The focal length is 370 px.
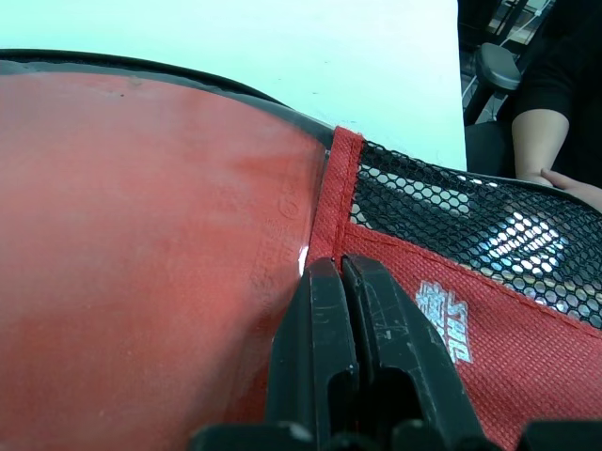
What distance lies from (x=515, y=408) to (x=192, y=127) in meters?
0.13

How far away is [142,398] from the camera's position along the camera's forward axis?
3.19 inches

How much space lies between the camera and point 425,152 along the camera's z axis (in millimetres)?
205

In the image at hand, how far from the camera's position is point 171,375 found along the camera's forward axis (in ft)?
0.28

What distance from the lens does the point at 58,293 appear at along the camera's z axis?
90mm

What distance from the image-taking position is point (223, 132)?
13.2cm

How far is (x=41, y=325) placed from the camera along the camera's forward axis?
8.5 centimetres

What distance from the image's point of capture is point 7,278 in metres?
0.09

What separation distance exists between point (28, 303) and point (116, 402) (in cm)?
3.3

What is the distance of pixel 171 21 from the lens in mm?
231

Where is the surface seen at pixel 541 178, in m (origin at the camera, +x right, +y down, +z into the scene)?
(0.441, -0.090, 0.677)

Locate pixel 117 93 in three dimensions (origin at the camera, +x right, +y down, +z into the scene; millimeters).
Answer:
(-68, -50, 136)

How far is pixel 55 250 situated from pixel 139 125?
0.05 m

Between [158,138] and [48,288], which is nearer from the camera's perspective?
[48,288]

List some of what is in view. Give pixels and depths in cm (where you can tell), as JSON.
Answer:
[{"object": "black mesh panel", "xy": [469, 215]}, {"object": "case", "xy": [141, 263], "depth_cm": 9.8}]

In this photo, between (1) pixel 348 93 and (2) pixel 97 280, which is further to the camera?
(1) pixel 348 93
